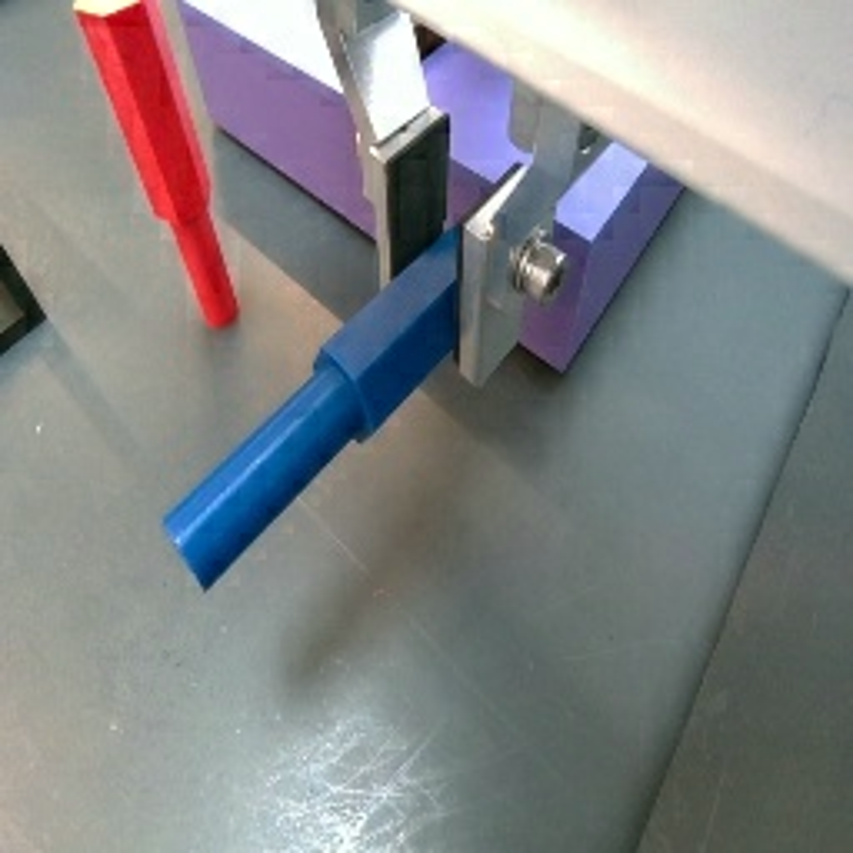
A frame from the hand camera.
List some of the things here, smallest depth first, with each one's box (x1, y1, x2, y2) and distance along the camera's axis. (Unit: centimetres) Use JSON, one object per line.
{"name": "red plastic peg", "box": [73, 0, 237, 327], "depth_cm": 15.6}
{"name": "purple block", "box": [180, 3, 683, 370], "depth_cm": 23.9}

